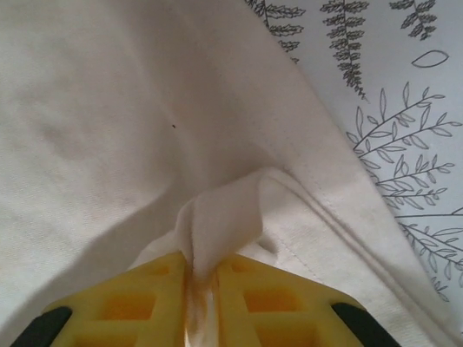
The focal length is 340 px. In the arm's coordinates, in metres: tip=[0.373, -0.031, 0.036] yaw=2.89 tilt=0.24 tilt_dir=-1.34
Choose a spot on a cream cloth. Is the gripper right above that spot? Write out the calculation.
Cream cloth: pixel (220, 221)
Spot straight below the gripper: (200, 267)
Offset right in the picture ~ 0.005 m
Offset up in the picture ~ 0.010 m
Picture right, in the arm's axes = (cos(yaw), sin(yaw)) = (cos(2.89), sin(2.89)) = (-0.969, 0.249)
Picture up, in the arm's axes = (-sin(yaw), cos(yaw)) = (-0.249, -0.969)
Move = offset right * picture right + offset up * picture up = 0.005 * (-0.969, 0.249) + 0.010 * (-0.249, -0.969) = (-0.007, -0.008) m
New position = tip + move = (0.373, -0.031) + (-0.007, -0.008) = (0.366, -0.039) m
Distance to move = sqrt((-0.007)**2 + (-0.008)**2) = 0.011 m
Lined up (within 0.02 m)? 0.011 < 0.02, so yes
